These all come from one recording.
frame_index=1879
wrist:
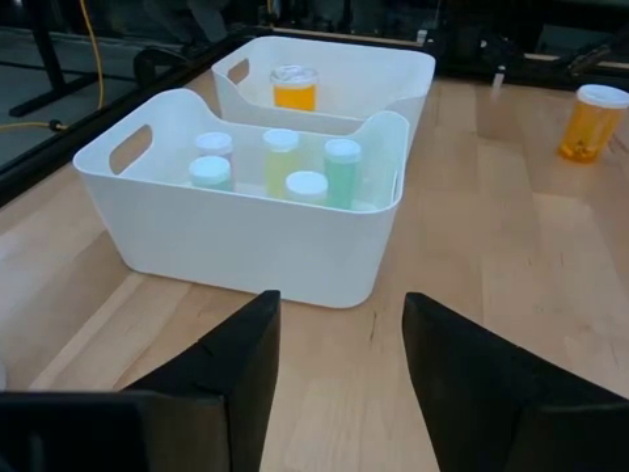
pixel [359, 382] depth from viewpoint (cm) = 22.9
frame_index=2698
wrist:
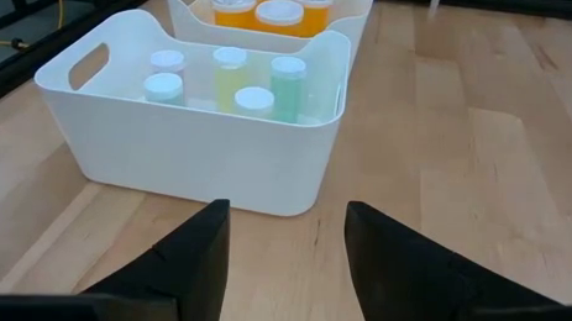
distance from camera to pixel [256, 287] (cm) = 22.8
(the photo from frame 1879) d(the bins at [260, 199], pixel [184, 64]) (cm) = 42.9
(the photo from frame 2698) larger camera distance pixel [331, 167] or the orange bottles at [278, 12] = orange bottles at [278, 12]
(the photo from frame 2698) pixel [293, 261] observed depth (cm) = 24.4
